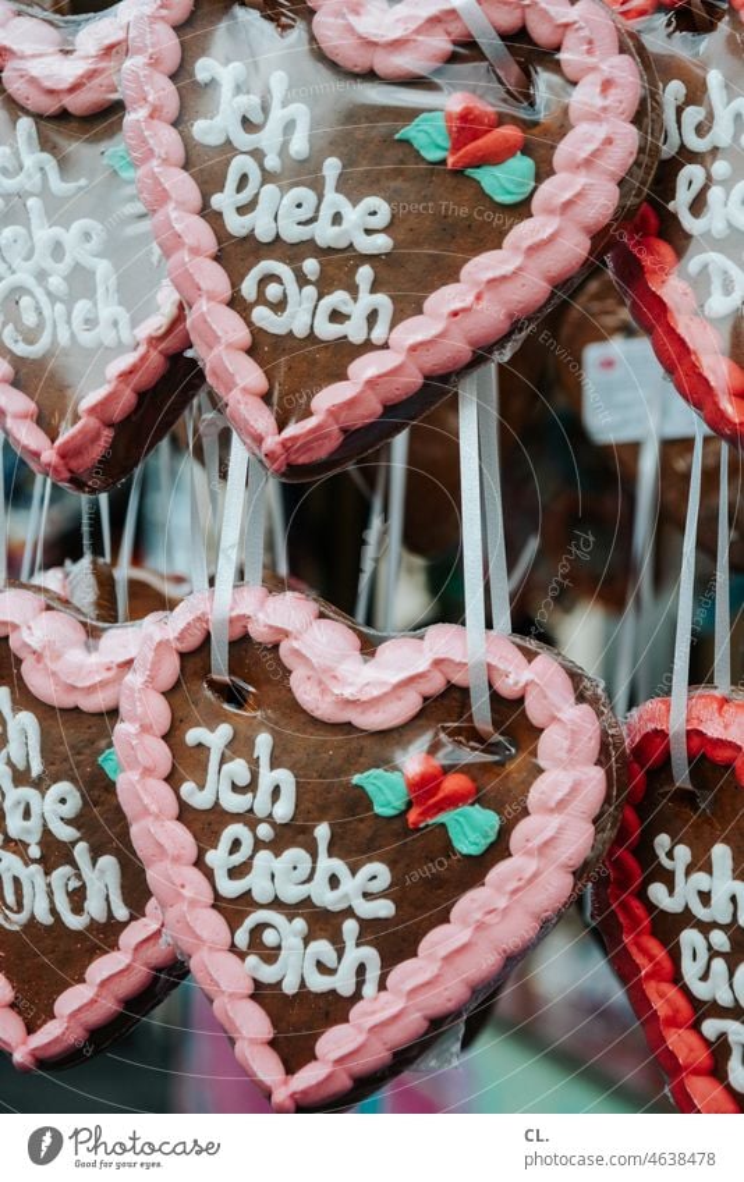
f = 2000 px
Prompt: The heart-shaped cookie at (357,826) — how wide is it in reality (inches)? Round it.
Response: about 6in

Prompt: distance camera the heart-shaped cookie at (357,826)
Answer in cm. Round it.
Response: about 68cm

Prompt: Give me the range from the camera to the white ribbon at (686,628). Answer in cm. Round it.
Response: about 69cm

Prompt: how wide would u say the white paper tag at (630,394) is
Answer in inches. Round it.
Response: about 2in

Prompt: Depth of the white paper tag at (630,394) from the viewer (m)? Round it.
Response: about 0.72m

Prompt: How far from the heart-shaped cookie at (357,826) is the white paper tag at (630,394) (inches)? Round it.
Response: about 7in

